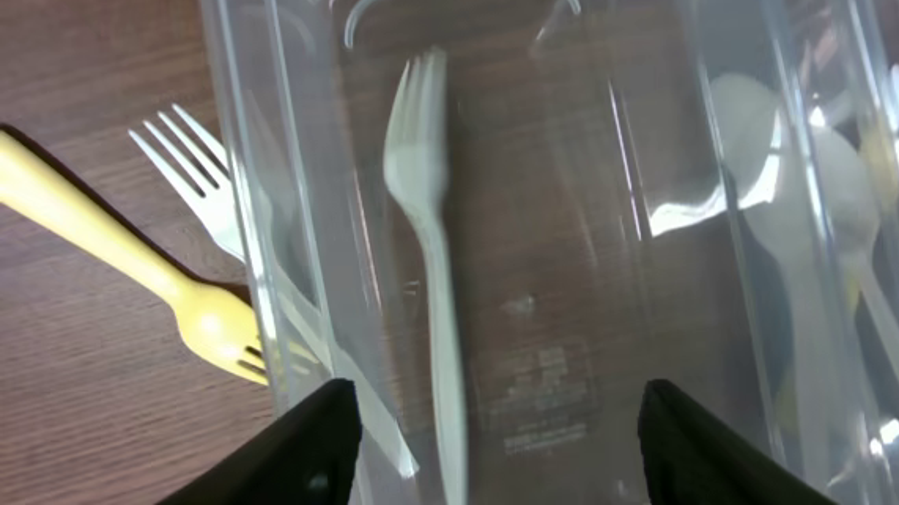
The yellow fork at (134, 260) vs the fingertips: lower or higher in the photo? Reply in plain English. In the photo, the yellow fork at (134, 260) appears higher than the fingertips.
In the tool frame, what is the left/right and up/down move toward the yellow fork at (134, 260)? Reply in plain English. Move 144mm left and 28mm down.
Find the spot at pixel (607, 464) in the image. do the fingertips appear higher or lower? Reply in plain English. The fingertips are higher in the image.
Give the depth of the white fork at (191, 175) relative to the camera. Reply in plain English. 202mm, roughly.
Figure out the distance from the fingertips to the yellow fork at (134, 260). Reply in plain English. 178mm.
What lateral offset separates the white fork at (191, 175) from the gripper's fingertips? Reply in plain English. Estimate: 124mm left.
